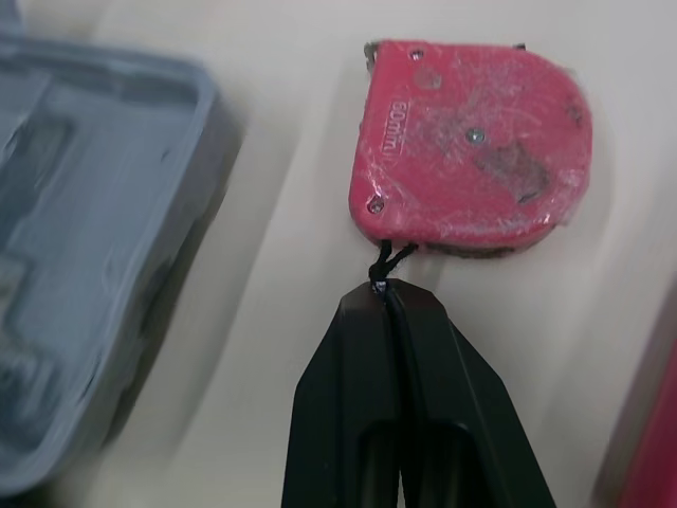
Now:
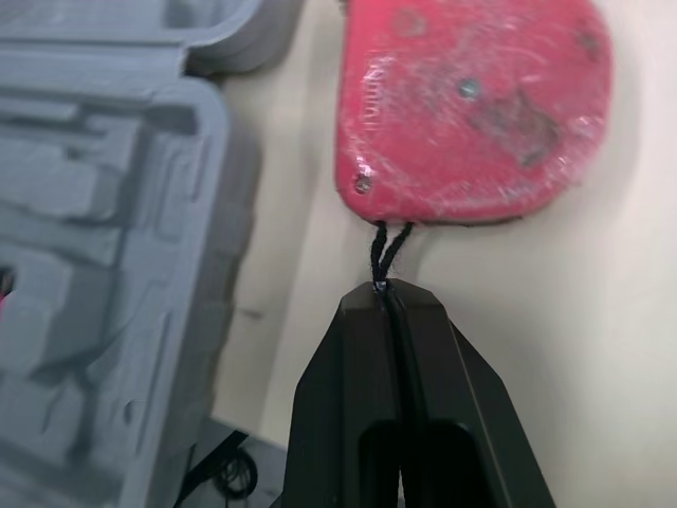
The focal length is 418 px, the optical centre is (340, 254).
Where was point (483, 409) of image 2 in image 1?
on the gripper
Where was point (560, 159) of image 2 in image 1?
moved
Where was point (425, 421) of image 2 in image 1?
on the gripper
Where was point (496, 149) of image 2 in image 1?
moved
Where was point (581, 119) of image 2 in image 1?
moved
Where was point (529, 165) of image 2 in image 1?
moved
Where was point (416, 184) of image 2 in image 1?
moved
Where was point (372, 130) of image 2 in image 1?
moved
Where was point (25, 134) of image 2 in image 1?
out of view
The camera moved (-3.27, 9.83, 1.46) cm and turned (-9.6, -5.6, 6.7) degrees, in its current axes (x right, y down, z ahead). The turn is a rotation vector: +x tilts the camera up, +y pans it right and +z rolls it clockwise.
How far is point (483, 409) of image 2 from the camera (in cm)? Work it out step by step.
Match in image 1: it moves with the camera, so can't triangulate
Depth ≈ 6.2 cm
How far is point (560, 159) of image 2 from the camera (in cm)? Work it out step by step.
Match in image 1: it moved, so can't triangulate
Depth ≈ 8.3 cm
